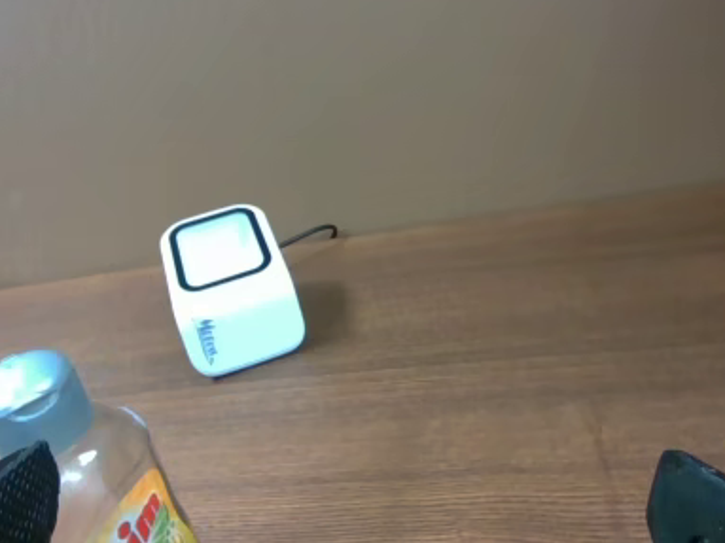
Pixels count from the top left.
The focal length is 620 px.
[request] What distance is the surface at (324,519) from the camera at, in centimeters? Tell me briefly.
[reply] Roughly 33 centimetres.
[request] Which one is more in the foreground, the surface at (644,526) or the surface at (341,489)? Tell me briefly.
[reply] The surface at (644,526) is closest.
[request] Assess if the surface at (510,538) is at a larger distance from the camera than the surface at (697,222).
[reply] Nope
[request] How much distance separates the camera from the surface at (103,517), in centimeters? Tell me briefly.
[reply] About 20 centimetres.
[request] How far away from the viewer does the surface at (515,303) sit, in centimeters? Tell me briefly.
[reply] 48 centimetres, roughly.
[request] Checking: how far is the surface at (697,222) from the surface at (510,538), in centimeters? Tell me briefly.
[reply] ~37 centimetres
